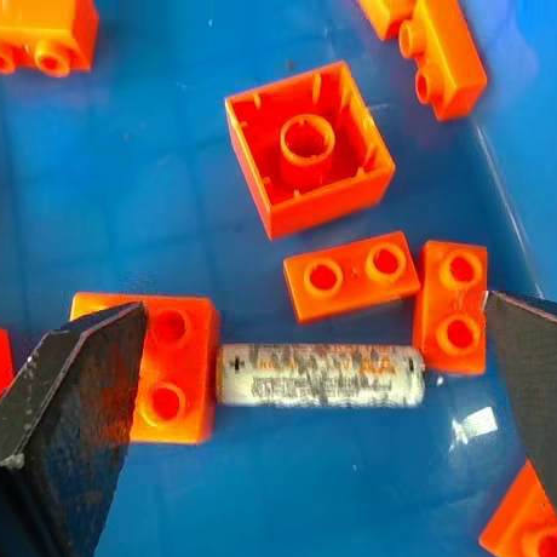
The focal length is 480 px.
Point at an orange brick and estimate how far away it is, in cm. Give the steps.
Position in the image: (363, 273)
Opposite edges: (344, 246), (359, 307)
Size in the image = √((359 − 344)² + (307 − 246)²) = 63 px
Physical size ≈ 1.5 cm
Distance = focal length × physical size ÷ size in the image = 480 × 1.5 ÷ 63 = 11.4 cm
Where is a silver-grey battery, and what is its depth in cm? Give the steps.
Position in the image: (288, 375)
Opposite edges: (217, 375), (423, 375)
Size in the image = 423 − 217 = 206 px
Physical size ≈ 4.6 cm
Distance = focal length × physical size ÷ size in the image = 480 × 4.6 ÷ 206 = 10.7 cm
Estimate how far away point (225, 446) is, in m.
0.114
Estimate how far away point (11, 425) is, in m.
0.061
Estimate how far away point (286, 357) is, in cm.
10.9
